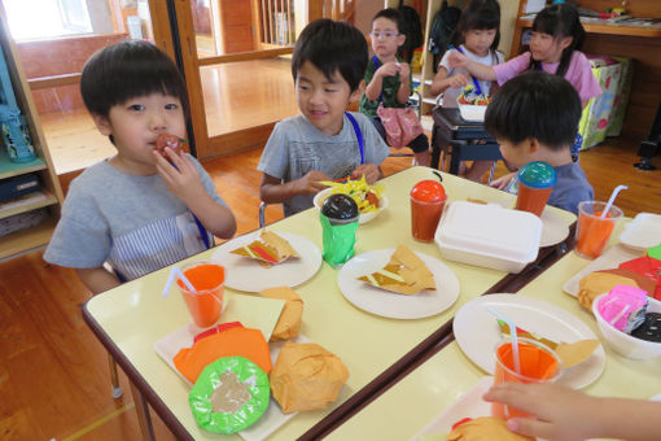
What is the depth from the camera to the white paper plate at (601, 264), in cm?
97.1
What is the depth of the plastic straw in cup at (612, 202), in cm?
99.1
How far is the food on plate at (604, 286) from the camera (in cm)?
83.8
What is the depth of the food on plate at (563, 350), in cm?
68.6
